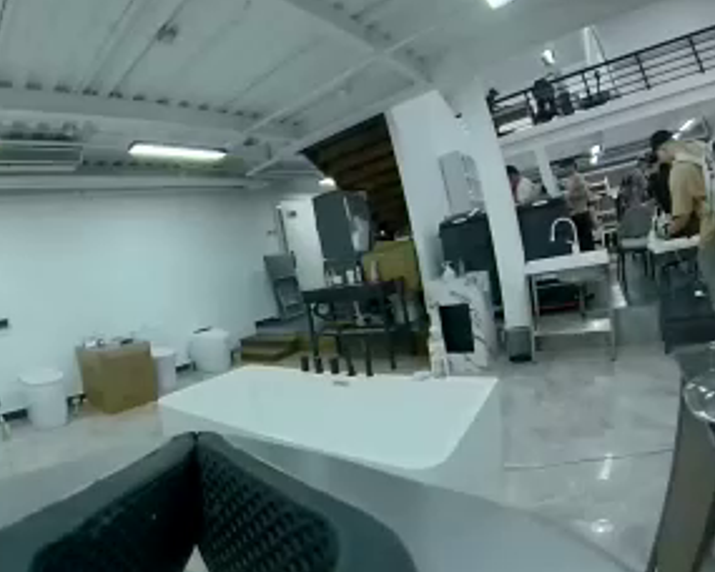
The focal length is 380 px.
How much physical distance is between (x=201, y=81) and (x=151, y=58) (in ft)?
1.952

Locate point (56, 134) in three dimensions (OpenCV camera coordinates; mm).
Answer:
(-2748, -1480, 2637)

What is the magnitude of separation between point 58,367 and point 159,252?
6.339 feet

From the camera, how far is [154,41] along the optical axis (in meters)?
2.032

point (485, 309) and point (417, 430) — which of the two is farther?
point (485, 309)

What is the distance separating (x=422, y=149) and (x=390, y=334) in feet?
7.365

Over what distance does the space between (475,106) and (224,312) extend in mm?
3983

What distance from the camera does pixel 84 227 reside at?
3.538 metres

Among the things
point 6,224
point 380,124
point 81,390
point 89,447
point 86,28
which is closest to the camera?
point 86,28

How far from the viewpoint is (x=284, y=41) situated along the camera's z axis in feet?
8.519

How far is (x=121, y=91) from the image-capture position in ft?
8.030

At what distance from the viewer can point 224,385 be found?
79.90 inches

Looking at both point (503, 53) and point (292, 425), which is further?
point (503, 53)

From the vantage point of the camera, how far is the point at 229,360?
4.563 m

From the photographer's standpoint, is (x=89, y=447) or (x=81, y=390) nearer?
(x=89, y=447)

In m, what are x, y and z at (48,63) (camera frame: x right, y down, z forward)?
(-1.976, -1.566, 1.736)

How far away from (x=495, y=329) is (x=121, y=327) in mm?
3993

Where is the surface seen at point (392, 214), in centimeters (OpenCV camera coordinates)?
(51.2, -99.0, 551.2)

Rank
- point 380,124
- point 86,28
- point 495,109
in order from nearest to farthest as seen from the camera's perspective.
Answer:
point 86,28 → point 380,124 → point 495,109

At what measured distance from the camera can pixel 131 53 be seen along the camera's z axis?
2056 millimetres

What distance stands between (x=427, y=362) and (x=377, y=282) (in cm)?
91.1

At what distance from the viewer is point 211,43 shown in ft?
7.592

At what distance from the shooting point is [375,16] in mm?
2614
